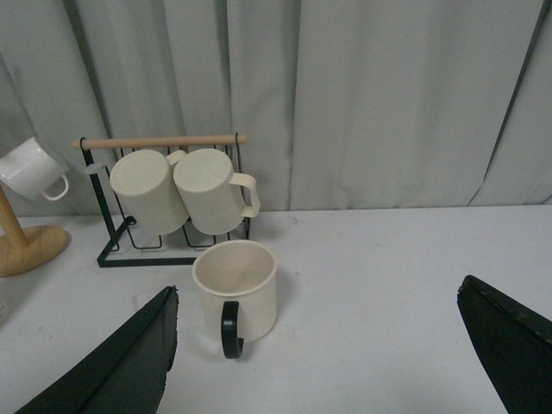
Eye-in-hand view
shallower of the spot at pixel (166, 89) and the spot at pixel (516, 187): the spot at pixel (166, 89)
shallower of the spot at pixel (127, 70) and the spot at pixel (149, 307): the spot at pixel (149, 307)
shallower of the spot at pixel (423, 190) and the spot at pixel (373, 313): the spot at pixel (373, 313)
